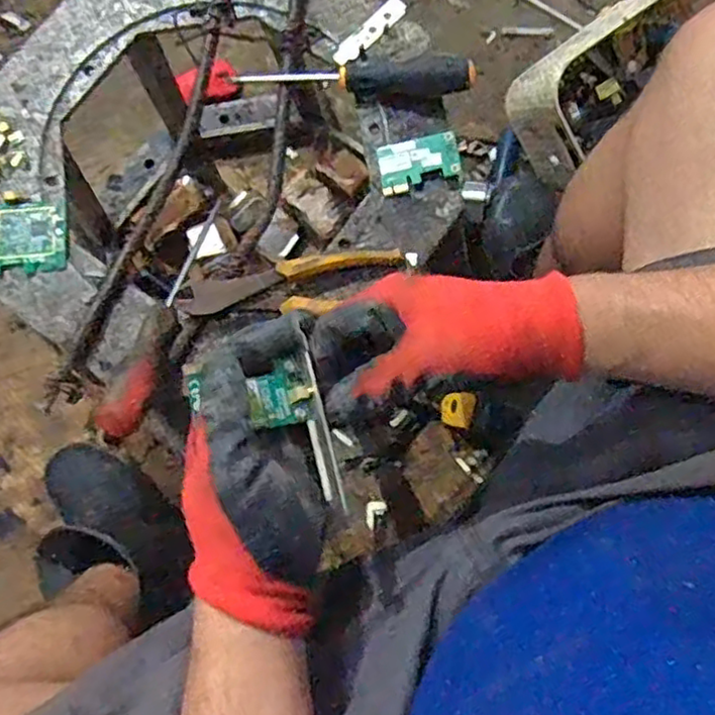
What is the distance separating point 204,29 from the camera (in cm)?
57.9

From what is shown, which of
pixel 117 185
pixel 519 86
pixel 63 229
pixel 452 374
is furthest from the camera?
pixel 117 185

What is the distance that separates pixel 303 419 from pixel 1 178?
35.9 cm

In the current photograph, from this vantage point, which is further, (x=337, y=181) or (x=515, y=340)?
(x=337, y=181)

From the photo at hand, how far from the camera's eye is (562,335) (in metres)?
0.36

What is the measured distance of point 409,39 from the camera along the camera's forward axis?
1.872 feet

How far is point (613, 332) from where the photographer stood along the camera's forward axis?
356 millimetres

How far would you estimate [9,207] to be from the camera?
554mm

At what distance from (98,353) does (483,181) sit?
57.0cm

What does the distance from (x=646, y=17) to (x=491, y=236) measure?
1.028 feet

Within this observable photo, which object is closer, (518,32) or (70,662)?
(70,662)

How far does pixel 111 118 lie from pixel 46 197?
1.494 ft

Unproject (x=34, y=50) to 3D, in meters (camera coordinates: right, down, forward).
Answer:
(-0.278, -0.264, 0.583)

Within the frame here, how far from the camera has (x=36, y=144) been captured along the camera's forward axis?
567mm

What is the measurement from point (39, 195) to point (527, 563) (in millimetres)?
466

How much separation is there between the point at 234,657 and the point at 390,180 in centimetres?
36.7

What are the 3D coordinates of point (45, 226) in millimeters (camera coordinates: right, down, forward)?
(-250, -106, 550)

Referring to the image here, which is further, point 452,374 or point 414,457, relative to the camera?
point 414,457

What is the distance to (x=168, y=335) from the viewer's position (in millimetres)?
516

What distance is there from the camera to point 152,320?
0.51m

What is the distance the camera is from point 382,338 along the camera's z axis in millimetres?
387

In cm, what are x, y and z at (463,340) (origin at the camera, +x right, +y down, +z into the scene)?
(5.7, -0.9, 36.8)

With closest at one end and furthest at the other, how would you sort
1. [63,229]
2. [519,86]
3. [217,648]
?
[217,648] < [63,229] < [519,86]
